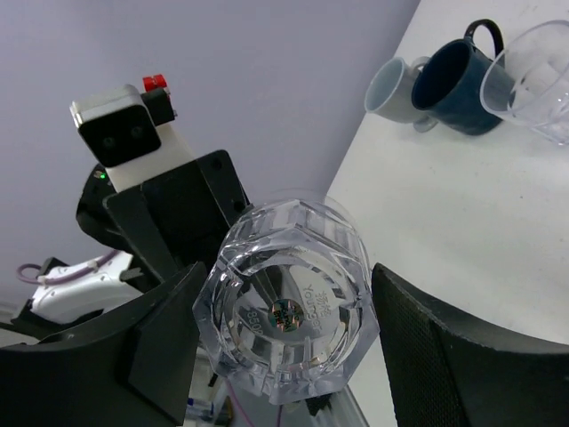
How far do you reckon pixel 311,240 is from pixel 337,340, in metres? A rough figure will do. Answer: Straight line: 0.04 metres.
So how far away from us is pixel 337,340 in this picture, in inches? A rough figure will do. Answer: Pixel 337,340 sits about 5 inches away.
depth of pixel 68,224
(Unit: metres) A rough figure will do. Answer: Roughly 0.71 metres from the viewpoint.
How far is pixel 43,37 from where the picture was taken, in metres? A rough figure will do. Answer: Maybe 0.59 metres.
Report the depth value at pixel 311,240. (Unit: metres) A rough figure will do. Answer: Somewhere near 0.12 metres.
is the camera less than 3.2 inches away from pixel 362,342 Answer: nope
